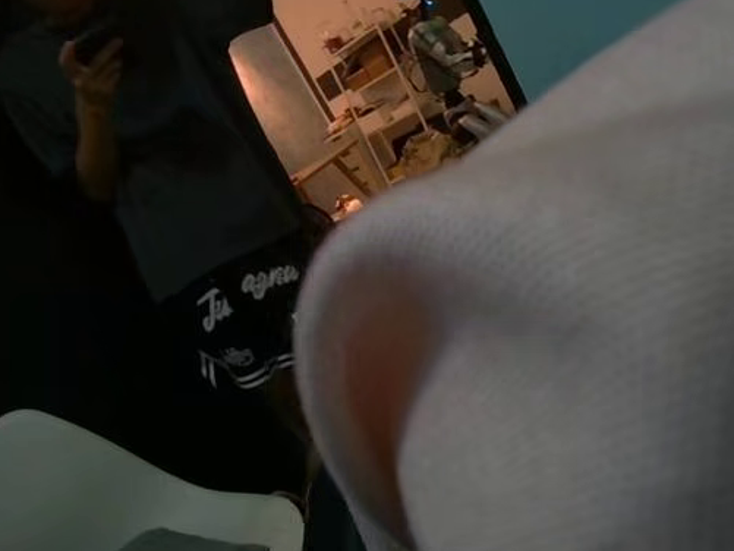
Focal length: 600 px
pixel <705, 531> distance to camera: 63 mm
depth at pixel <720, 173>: 61 mm
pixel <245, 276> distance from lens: 1175 mm
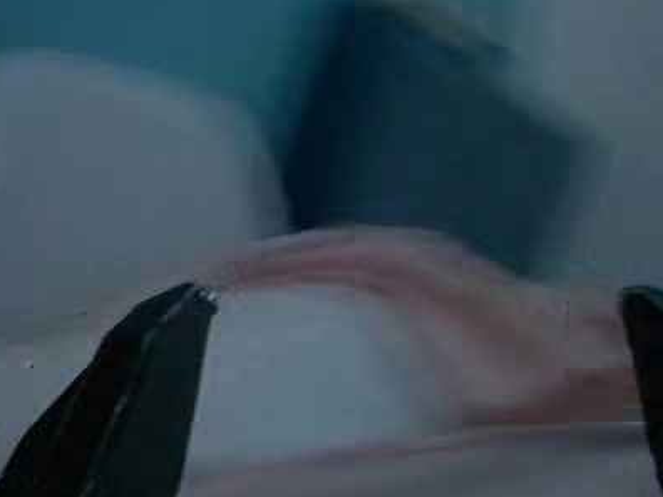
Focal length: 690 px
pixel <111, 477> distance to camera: 74 mm
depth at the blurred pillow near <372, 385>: 313 mm
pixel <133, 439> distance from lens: 80 mm
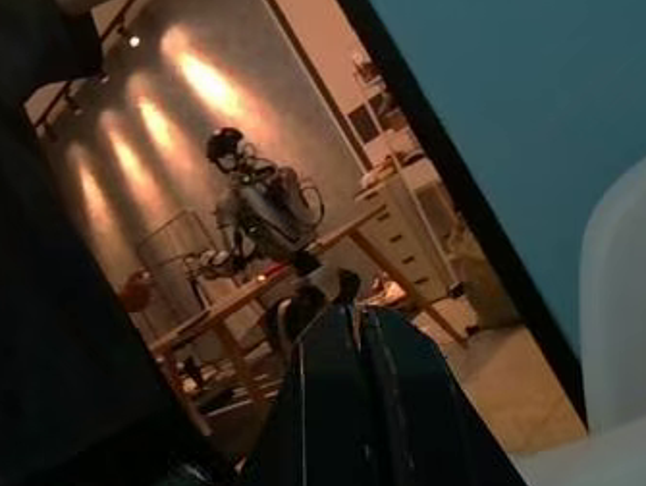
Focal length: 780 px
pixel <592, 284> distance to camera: 447 mm
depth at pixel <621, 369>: 431 mm
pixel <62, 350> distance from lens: 859 mm
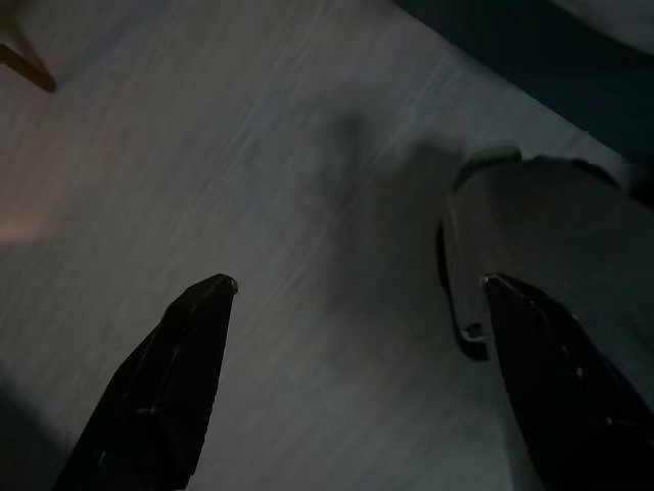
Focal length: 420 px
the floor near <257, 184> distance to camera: 565 mm
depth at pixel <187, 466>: 77 mm
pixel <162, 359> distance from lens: 74 mm
